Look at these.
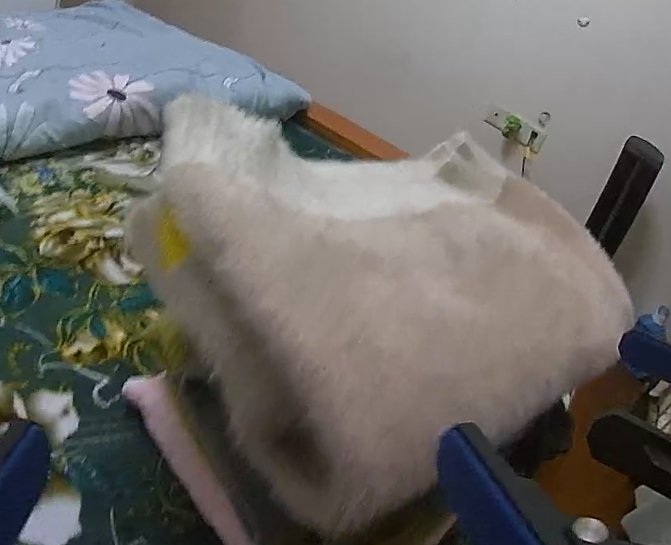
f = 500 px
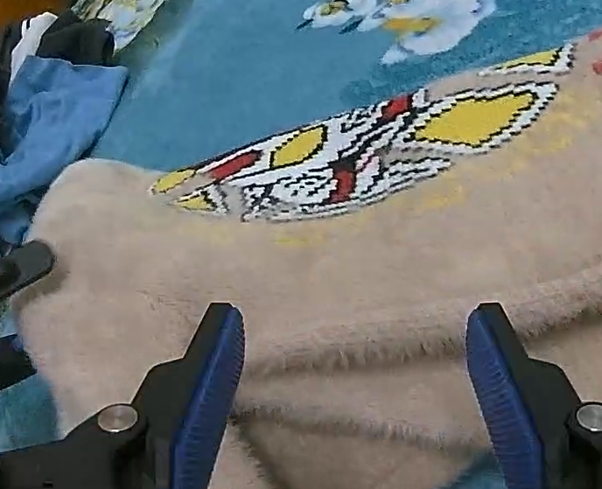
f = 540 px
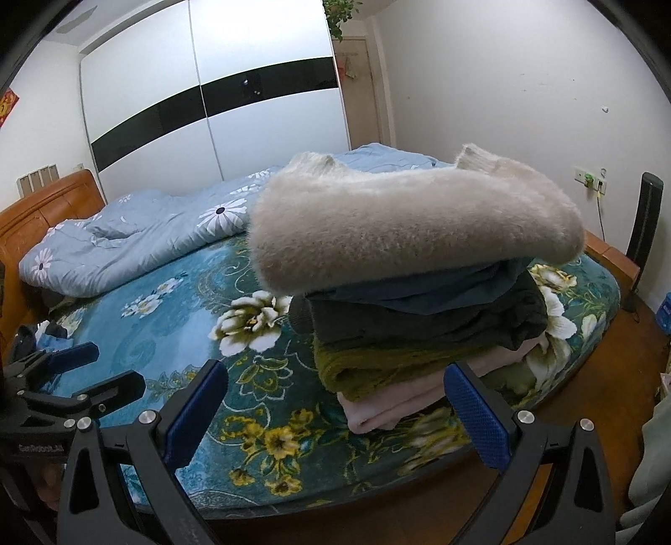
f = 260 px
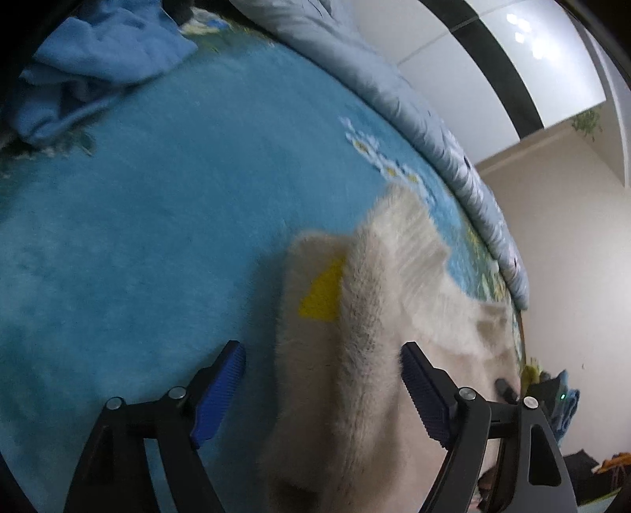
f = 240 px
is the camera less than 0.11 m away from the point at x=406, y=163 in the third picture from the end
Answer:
no
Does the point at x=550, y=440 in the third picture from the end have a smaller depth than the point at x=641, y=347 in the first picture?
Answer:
yes
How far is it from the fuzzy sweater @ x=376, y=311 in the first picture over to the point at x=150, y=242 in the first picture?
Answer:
0.107 m
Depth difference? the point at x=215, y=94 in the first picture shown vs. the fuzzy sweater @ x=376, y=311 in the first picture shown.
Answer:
0.596 m
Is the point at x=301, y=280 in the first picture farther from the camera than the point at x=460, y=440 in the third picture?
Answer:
no
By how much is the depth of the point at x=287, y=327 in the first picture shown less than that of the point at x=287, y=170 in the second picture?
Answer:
0.099 m
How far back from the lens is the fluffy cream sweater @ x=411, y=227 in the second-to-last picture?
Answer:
0.164 m
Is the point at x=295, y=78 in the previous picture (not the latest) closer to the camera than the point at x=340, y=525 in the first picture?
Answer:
no
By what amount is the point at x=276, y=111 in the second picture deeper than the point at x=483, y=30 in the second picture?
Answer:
0.084 m
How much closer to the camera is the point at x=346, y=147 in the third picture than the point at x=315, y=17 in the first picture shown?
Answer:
0.340 m
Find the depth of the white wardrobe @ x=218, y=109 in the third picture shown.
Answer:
1.430 m
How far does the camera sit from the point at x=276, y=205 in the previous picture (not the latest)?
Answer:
0.187 m
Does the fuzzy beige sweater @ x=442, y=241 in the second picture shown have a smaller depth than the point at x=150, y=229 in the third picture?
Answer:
yes
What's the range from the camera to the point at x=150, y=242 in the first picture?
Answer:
0.213 m
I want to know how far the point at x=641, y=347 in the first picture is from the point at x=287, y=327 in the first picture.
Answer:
0.193 m
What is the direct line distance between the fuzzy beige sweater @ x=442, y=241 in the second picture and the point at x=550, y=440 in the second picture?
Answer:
0.117 m
